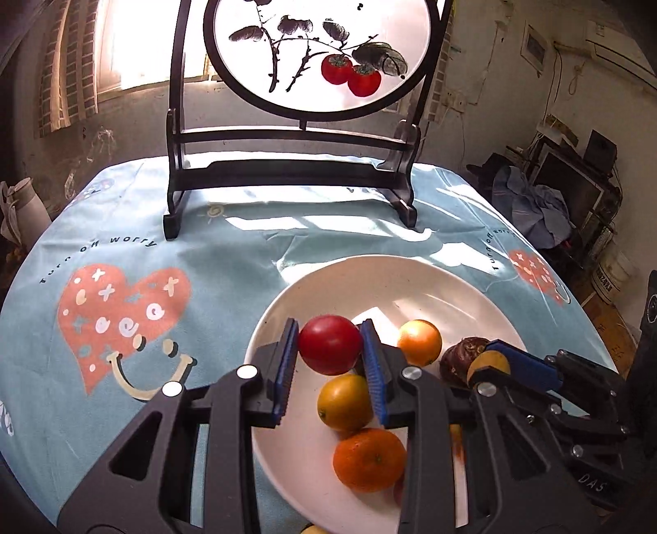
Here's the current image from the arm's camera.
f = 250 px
Which is more close to camera, the round painted screen or the red tomato-like fruit?
red tomato-like fruit
Which one is closer to the lens, the white plate or the yellow lemon, in this image?
yellow lemon
camera to the tablecloth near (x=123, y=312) distance pls
(in inches)
6.7
